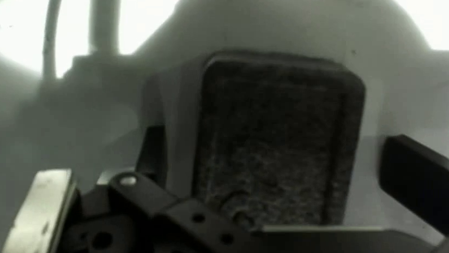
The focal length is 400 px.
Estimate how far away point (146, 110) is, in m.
0.161
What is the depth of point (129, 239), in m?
0.117
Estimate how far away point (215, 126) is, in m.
0.146
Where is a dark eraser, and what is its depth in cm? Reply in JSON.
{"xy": [277, 140], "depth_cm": 14.5}
